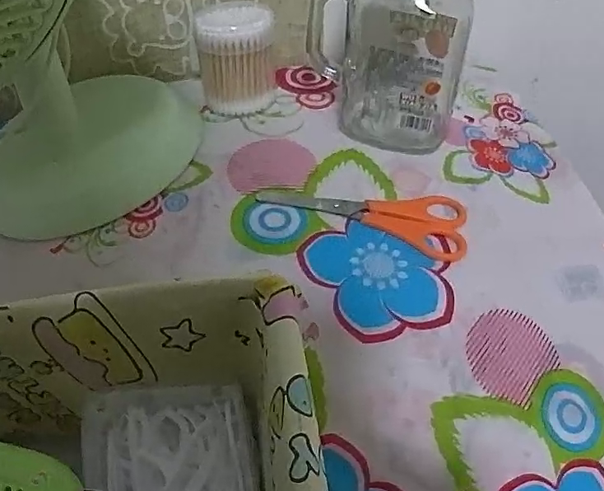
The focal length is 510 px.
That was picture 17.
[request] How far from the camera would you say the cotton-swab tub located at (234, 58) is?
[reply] 34.5 cm
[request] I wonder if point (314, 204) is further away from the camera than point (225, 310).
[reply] yes
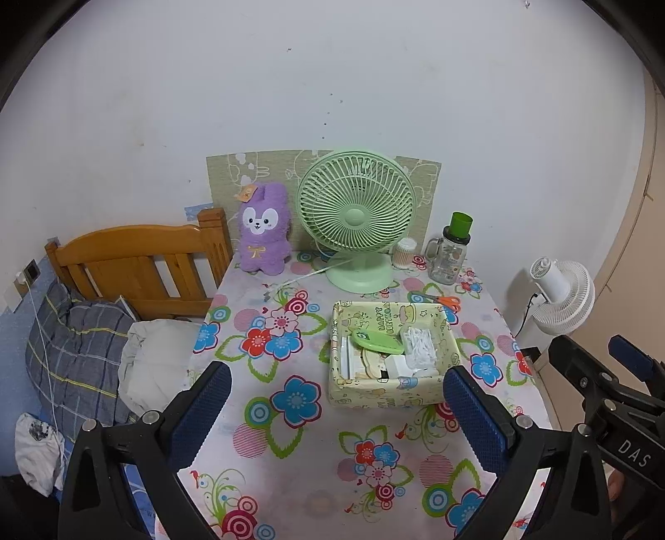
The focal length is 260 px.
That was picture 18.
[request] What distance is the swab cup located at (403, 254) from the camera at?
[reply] 66.0 cm
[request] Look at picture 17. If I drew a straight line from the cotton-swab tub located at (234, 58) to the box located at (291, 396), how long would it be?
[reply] 28.5 cm
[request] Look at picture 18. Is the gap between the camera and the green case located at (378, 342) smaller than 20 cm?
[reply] no
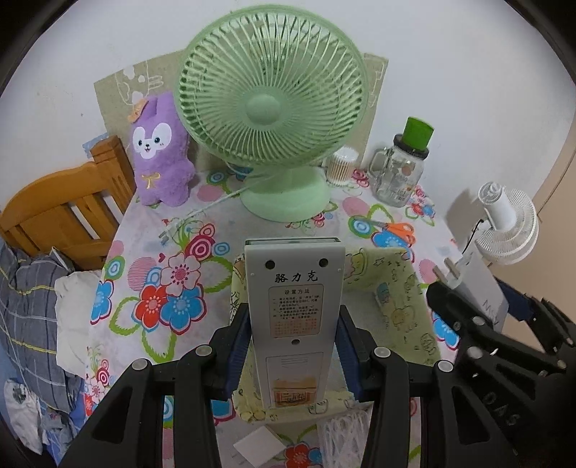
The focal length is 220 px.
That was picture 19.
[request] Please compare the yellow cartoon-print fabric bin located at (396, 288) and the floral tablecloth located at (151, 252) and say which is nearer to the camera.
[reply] the yellow cartoon-print fabric bin
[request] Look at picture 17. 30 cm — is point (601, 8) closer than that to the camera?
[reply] no
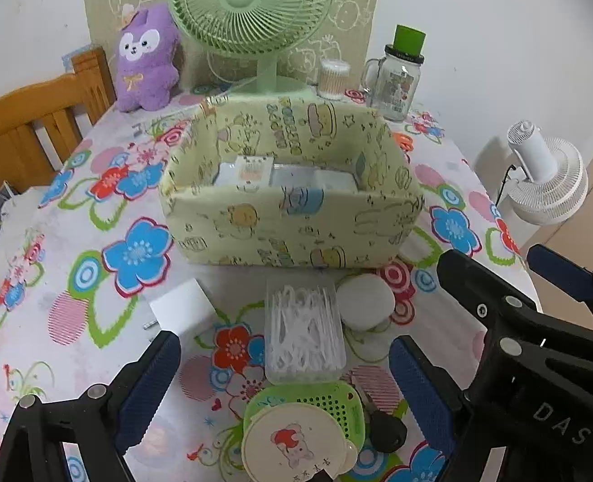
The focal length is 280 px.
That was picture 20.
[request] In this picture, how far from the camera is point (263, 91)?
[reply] 44.7 cm
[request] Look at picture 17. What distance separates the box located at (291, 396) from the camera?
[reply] 12.3 cm
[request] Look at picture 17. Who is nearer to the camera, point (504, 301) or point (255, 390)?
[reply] point (255, 390)
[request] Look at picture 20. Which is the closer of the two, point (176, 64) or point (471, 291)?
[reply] point (471, 291)
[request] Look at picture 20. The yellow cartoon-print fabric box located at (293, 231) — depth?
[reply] 21.0 cm
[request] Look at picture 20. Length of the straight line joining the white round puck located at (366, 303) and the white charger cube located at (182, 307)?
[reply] 15.4 cm
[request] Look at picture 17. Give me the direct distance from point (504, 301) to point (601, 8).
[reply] 38.8 cm
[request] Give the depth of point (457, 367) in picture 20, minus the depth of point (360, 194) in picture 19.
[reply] -23.1 cm
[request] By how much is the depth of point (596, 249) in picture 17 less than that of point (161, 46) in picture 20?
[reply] 7.3 cm
